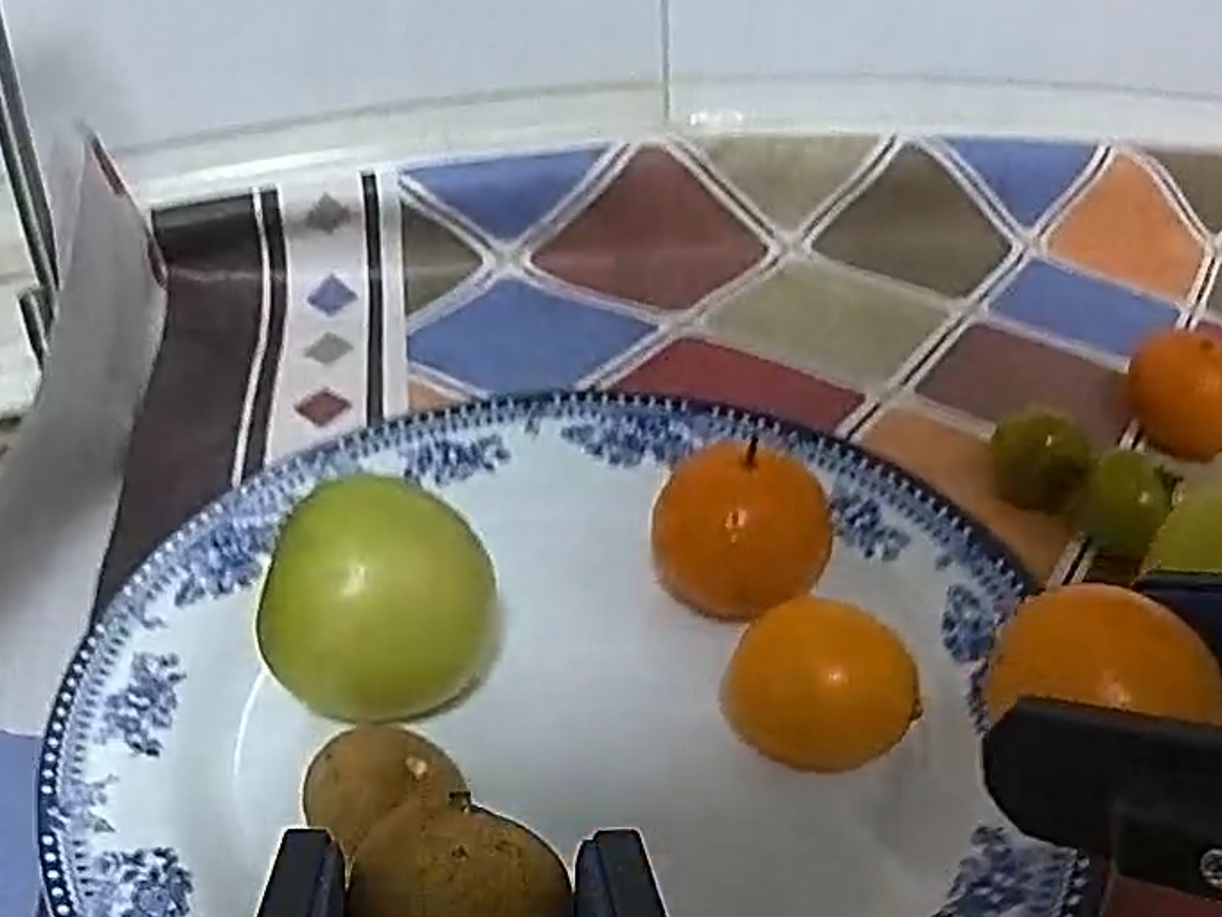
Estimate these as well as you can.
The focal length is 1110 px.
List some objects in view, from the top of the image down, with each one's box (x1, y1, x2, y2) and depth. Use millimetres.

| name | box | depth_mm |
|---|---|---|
| small green fruit | [988, 410, 1093, 512] | 262 |
| small green fruit | [1080, 450, 1173, 561] | 243 |
| green apple | [255, 475, 498, 723] | 206 |

